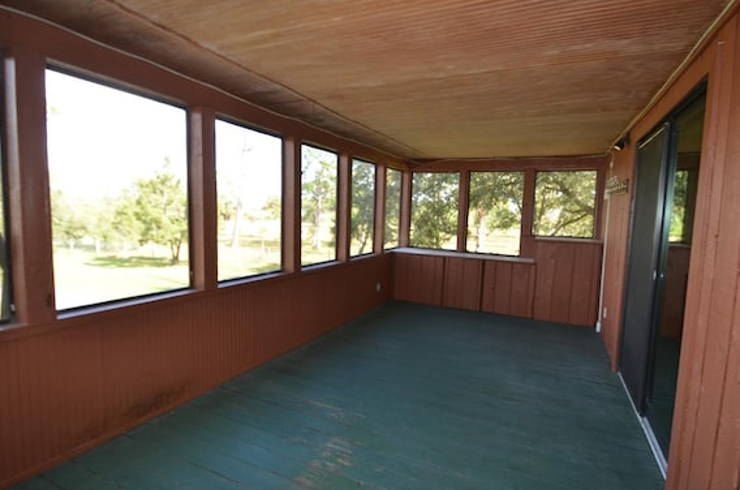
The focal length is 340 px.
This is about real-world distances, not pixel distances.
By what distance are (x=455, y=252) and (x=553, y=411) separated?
3.39m

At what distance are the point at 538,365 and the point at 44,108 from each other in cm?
429

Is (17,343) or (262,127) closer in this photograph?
(17,343)

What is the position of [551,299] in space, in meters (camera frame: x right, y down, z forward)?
(2.67, 0.79, 4.94)

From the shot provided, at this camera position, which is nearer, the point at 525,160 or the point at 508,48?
the point at 508,48

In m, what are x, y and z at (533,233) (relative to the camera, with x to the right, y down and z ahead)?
(2.57, -0.18, 5.27)

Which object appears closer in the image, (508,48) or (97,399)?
(508,48)

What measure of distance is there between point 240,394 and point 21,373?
4.48ft

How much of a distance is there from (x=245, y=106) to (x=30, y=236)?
5.80ft

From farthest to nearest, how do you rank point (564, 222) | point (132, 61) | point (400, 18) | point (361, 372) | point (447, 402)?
point (564, 222) > point (361, 372) > point (447, 402) > point (132, 61) > point (400, 18)

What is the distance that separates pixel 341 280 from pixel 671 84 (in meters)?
3.76

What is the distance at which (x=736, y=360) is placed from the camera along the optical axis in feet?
4.06

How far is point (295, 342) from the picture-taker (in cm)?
387

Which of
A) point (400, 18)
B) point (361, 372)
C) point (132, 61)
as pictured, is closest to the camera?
point (400, 18)

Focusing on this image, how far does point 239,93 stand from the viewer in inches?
115

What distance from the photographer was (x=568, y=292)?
483 centimetres

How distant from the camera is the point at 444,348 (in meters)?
3.92

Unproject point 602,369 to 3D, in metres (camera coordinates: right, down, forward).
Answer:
(2.35, 1.25, 3.40)

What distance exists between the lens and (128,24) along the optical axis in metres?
1.84

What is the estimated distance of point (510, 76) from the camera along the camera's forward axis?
7.44 feet

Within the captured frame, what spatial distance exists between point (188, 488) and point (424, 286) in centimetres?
432

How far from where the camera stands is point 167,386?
2.64 meters

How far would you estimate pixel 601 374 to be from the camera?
329 centimetres
